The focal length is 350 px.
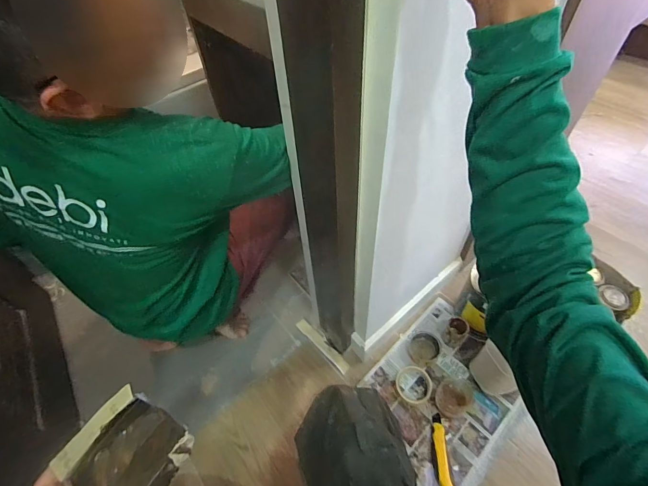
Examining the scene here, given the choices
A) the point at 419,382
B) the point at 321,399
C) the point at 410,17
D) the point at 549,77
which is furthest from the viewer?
the point at 419,382

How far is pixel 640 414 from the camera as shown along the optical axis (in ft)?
0.742

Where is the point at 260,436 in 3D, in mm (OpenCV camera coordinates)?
(-158, 479, 894)

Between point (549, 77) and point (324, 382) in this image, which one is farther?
point (324, 382)

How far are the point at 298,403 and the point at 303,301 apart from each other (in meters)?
0.304

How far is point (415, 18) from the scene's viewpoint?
13.12 inches

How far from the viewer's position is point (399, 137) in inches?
17.49

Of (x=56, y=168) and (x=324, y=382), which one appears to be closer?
(x=56, y=168)

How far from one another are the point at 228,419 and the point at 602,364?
885 mm

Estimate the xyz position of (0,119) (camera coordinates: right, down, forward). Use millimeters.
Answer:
(-396, -152, 417)

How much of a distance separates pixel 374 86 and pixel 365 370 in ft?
2.575

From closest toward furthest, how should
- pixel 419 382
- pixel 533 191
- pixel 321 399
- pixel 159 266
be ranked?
1. pixel 533 191
2. pixel 159 266
3. pixel 321 399
4. pixel 419 382

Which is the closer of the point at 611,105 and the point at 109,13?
the point at 109,13

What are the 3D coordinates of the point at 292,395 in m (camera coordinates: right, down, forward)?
(-0.084, 0.402, 0.947)

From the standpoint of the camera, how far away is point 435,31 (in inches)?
14.34

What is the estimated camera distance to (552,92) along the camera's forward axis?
0.263 meters

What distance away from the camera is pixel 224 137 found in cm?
49.2

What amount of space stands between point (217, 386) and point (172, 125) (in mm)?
774

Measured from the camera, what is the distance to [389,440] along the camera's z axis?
26.85 inches

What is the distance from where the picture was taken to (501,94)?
0.908 ft

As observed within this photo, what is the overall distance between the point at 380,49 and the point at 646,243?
133.2cm

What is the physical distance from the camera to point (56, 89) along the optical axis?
0.328m

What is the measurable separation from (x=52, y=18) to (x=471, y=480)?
3.509 ft
